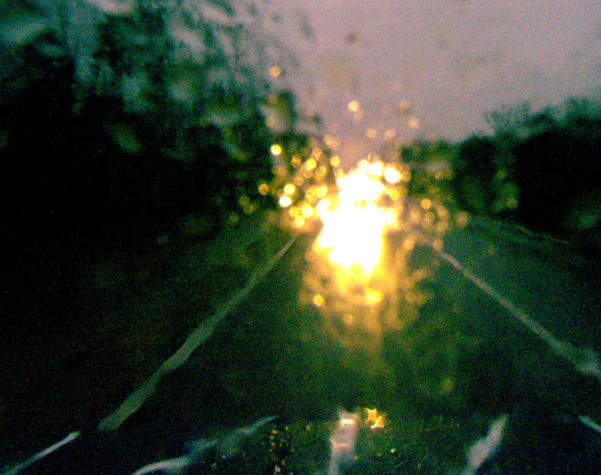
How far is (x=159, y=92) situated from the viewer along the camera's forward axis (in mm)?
44663

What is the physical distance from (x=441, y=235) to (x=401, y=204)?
15615 millimetres

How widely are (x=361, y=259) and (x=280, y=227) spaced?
9.71 meters

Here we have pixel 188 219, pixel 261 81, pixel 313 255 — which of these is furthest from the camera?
pixel 261 81

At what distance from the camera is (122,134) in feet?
118

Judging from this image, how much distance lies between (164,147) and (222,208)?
935 inches

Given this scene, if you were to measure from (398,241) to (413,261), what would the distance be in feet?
9.78

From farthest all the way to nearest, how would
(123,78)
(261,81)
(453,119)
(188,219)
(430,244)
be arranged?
1. (261,81)
2. (123,78)
3. (188,219)
4. (430,244)
5. (453,119)

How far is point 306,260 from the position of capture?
992cm

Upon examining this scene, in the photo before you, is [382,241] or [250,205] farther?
[250,205]

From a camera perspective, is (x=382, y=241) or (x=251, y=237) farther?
(x=251, y=237)

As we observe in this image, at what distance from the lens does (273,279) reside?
8259mm

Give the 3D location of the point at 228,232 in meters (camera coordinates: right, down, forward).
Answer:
(-2.71, -0.23, 18.19)

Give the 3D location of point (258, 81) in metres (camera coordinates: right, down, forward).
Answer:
(-5.22, -19.62, 56.89)

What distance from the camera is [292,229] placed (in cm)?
1732

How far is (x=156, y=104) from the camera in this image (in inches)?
1744

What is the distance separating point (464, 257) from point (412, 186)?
66.0 metres

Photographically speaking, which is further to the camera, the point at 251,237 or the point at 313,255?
the point at 251,237

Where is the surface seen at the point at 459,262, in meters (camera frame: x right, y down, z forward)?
(3.13, 0.49, 8.83)

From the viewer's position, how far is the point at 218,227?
64.9 feet

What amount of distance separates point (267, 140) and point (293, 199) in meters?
17.3

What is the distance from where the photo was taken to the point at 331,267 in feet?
29.2

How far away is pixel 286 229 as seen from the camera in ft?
57.6
